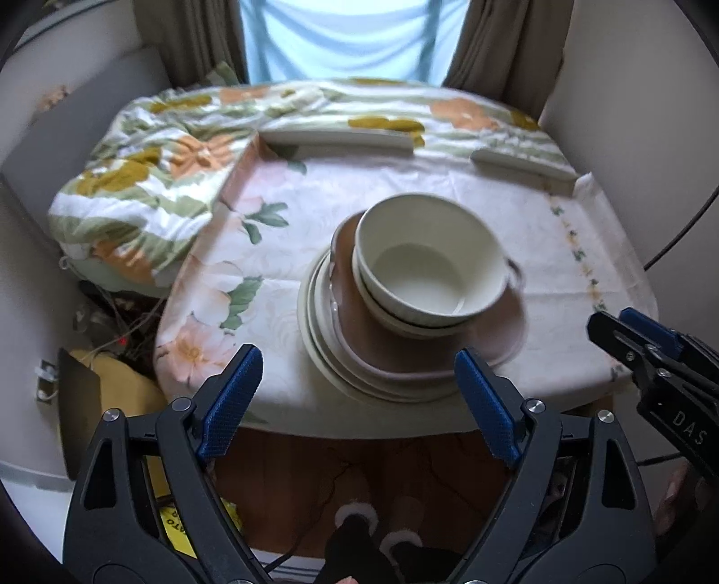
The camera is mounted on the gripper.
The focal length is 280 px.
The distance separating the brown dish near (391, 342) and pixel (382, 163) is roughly 32.7 centimeters.
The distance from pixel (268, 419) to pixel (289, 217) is 24.9 centimeters.
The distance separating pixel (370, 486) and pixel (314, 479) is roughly 19.1 centimeters.
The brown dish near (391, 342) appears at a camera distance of 19.7 centimeters.
